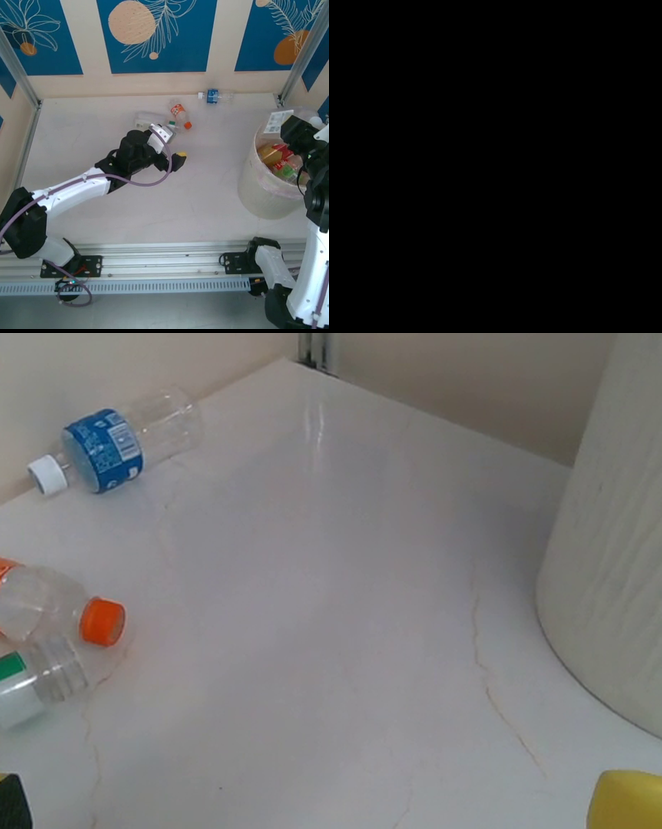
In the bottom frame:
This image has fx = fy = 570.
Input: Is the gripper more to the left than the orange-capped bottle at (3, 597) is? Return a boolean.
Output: False
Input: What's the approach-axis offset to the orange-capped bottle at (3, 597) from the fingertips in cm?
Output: 25.1 centimeters
